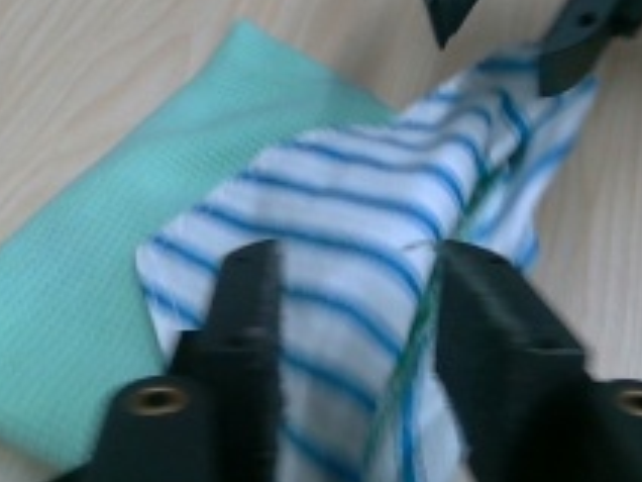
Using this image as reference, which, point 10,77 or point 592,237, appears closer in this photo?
point 592,237

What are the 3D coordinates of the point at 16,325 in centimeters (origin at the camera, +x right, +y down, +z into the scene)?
(-8.0, 2.2, 16.9)

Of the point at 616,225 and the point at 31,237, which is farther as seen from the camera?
the point at 616,225

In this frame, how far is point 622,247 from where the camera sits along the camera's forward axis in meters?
0.224

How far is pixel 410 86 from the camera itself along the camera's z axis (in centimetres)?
26.7

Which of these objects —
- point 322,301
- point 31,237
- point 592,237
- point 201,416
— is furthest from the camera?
point 592,237

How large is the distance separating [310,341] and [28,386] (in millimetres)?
74

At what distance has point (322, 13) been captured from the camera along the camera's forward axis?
292 millimetres

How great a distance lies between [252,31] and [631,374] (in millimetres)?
185

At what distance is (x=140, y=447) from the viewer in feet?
0.199

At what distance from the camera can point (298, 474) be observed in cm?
14.0

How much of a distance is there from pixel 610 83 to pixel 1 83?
24.4 centimetres

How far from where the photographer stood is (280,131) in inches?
8.93

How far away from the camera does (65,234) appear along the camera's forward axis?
18.6 centimetres

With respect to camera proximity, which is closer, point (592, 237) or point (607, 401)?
point (607, 401)

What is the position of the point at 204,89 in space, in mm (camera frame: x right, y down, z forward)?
(-43, -55, 241)

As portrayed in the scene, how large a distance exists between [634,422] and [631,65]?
0.832ft

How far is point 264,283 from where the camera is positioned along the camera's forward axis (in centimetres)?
8.9

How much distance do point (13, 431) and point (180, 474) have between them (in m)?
0.120

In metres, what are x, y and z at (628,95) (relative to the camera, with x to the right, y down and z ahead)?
(0.124, -0.059, 0.269)

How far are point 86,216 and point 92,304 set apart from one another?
29mm

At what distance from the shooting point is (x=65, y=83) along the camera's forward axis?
25.6 cm

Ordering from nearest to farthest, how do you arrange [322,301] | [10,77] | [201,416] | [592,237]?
[201,416], [322,301], [592,237], [10,77]
